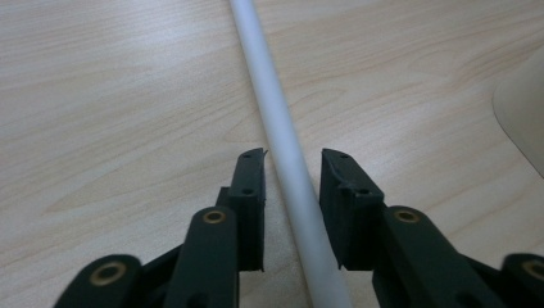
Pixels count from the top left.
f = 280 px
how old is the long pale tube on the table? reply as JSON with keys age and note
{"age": null, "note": "can't tell the tube's age from a photo"}
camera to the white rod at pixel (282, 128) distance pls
11.9 cm.
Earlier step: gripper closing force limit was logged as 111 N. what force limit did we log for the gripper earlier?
111 N
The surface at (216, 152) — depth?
12.0 cm.
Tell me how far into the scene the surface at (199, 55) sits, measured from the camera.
14.2 cm.
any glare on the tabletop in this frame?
Yes, there's a soft bright reflection toward the upper left of the table.
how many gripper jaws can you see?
Two black jaws are visible.
